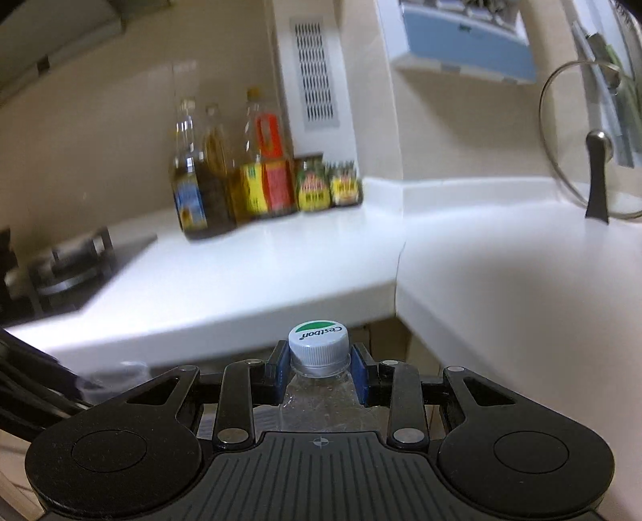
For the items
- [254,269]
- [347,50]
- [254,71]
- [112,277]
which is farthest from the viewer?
[254,71]

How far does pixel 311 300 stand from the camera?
24.0 centimetres

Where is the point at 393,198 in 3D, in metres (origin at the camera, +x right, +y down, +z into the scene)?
(0.120, -0.132, 0.466)

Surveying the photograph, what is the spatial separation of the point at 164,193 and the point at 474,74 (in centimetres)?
72.1

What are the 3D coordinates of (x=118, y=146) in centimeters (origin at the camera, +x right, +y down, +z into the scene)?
(-50.7, -33.6, 57.7)

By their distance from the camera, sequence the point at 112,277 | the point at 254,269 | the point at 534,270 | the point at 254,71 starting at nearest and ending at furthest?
the point at 534,270 → the point at 254,269 → the point at 112,277 → the point at 254,71

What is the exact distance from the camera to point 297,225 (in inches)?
20.21

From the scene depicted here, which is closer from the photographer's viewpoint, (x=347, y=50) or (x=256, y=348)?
(x=256, y=348)

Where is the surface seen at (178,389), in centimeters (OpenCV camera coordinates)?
(-4.1, 3.2, 7.6)

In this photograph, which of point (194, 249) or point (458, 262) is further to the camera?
point (194, 249)

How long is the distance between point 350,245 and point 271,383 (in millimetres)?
288

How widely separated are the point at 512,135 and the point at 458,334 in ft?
1.689

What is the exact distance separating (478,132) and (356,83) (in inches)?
10.00

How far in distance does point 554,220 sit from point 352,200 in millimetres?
386

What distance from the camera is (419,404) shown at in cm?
7.1

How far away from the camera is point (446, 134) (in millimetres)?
426

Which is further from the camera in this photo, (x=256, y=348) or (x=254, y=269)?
(x=254, y=269)

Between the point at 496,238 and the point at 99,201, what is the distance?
866mm

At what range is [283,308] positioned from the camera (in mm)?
237

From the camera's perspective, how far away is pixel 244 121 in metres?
0.556

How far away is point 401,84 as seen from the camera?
1.247ft

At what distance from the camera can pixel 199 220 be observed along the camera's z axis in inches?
19.03

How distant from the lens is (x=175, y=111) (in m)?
0.578
